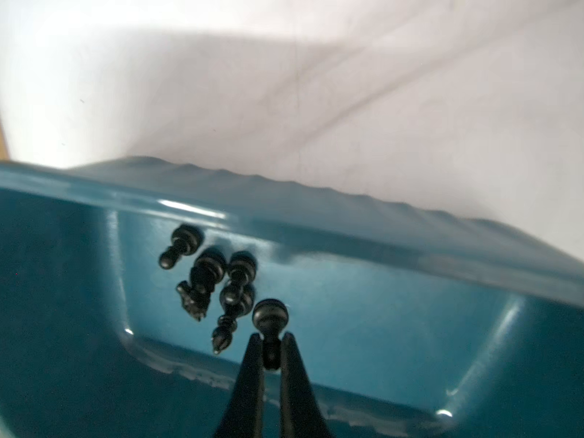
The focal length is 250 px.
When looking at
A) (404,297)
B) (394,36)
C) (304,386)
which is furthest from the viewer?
(404,297)

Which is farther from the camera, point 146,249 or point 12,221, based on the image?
point 146,249

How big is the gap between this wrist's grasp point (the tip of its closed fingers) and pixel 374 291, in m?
0.07

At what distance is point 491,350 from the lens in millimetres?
140

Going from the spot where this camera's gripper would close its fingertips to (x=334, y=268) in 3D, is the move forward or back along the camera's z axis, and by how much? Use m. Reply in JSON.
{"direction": "forward", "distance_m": 0.034}

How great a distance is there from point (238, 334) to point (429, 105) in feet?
0.50

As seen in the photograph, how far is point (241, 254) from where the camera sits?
0.432 feet

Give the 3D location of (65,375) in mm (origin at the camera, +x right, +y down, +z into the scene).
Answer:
(-122, 79, 125)

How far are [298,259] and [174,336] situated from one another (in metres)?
0.10

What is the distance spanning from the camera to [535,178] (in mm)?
106

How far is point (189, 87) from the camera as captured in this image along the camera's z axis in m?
0.10

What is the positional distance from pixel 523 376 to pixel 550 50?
0.13m

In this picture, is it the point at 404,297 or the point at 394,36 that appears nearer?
the point at 394,36

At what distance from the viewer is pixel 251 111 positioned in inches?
4.04

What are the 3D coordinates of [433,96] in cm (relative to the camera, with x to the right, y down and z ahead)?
(5.3, -4.4, 9.6)

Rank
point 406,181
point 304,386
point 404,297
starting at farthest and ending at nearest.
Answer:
point 404,297, point 406,181, point 304,386

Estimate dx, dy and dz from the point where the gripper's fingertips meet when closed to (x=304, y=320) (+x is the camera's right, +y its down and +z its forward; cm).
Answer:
(1.6, 0.9, 5.0)

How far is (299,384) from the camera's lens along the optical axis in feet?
0.23

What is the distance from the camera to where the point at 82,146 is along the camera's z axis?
0.377 ft

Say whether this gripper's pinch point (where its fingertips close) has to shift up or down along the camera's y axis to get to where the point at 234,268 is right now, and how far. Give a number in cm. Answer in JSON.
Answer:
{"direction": "up", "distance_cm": 2.2}

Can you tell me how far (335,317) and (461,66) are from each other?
0.397 feet

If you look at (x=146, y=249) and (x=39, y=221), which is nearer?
(x=39, y=221)

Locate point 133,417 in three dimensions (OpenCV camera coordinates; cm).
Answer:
(-9.6, 11.1, 14.3)

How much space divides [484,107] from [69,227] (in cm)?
18.5

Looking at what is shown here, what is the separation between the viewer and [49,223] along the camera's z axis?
0.324 feet

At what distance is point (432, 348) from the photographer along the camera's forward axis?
145 mm

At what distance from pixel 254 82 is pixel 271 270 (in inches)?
3.42
